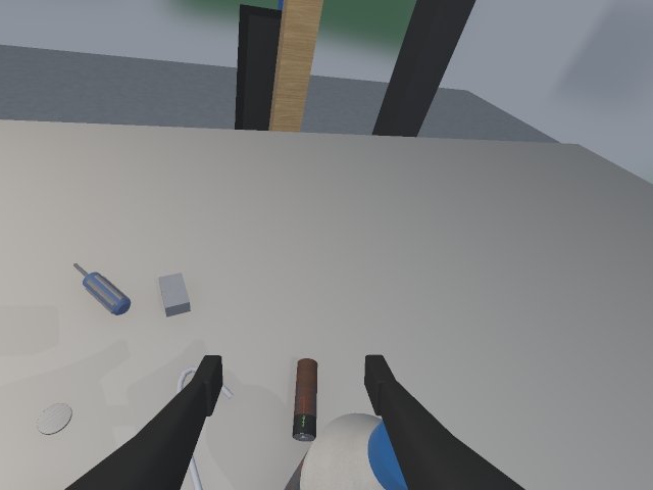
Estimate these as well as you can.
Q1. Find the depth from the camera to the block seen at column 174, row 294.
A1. 34.8 cm.

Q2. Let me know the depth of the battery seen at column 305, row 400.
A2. 29.7 cm.

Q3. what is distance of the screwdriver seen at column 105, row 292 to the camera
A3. 32.4 cm.

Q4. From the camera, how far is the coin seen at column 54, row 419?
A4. 24.8 cm.

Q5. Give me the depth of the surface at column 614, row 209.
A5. 82.9 cm.

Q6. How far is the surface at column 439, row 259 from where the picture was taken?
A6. 53.6 cm.

